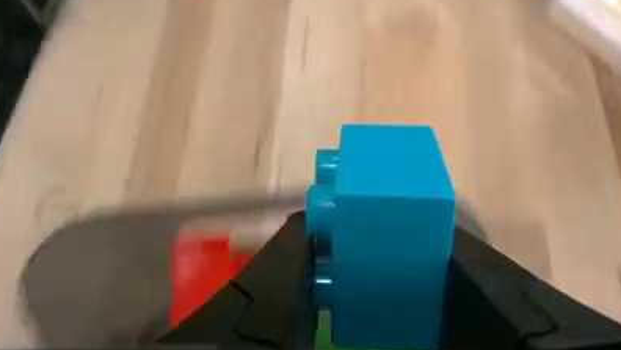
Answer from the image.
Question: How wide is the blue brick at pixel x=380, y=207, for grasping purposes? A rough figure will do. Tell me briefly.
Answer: Something like 20 mm.

